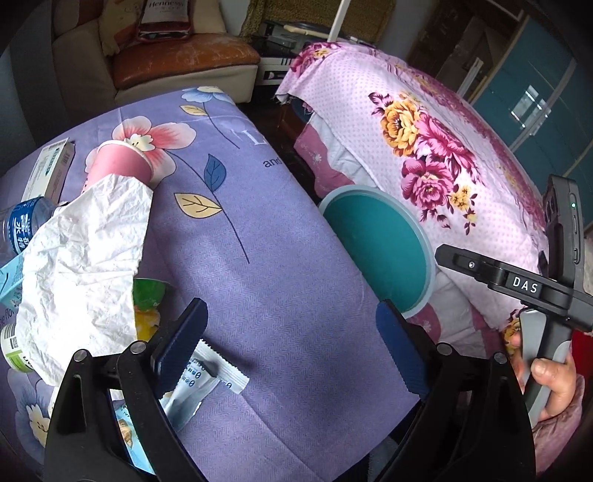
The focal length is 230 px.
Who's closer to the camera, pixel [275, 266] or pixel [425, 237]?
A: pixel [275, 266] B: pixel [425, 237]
A

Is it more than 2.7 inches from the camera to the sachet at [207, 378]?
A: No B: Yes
B

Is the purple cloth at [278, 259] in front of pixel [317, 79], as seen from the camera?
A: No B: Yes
B

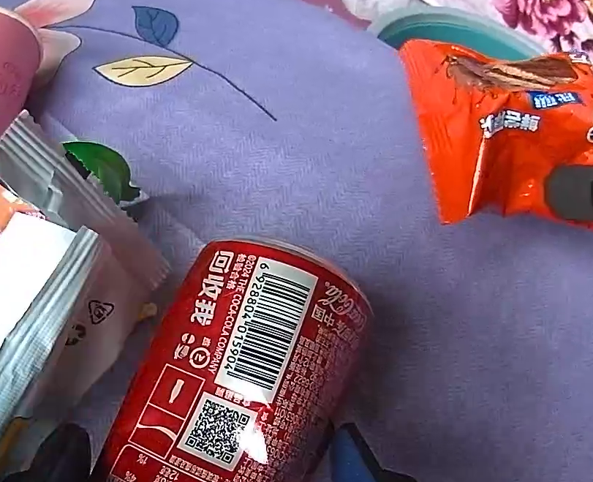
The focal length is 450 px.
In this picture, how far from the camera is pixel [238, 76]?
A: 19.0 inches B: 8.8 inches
B

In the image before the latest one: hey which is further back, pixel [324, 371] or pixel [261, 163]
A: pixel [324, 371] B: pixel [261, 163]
B

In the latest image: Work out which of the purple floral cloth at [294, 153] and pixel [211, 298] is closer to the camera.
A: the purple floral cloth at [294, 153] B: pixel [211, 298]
B

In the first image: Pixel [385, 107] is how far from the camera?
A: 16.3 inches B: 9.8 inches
A

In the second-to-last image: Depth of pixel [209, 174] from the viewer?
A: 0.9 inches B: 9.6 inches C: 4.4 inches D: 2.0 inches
B

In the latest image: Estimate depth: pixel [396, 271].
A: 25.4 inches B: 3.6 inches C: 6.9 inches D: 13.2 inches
C

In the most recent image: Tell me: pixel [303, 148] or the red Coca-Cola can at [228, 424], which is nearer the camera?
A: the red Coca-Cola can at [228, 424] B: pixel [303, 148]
A

